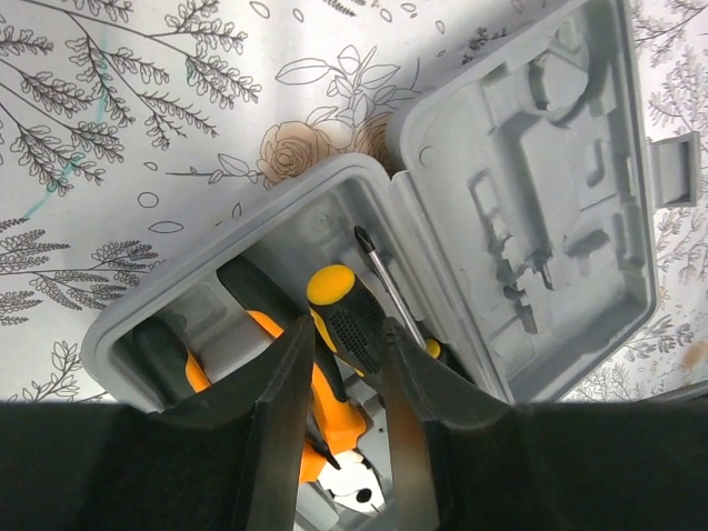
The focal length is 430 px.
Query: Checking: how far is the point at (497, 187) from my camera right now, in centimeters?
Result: Looks like 20.1 centimeters.
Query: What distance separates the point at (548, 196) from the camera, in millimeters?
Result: Roughly 204 millimeters.
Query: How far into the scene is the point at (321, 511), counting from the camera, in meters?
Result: It's about 0.210 meters away.
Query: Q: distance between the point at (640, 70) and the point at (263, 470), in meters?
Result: It's about 0.268 meters.
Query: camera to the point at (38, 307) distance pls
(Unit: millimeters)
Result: I'd say 146 millimeters.
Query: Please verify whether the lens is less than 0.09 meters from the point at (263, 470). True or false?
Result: true
